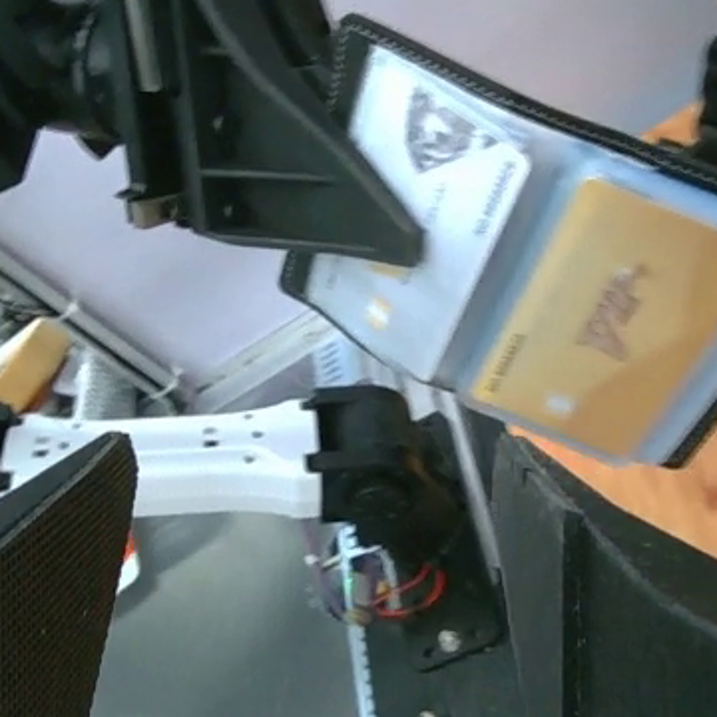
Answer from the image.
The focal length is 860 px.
The breadth of the tan card is about 52 mm.
The depth of the tan card is 232 mm.
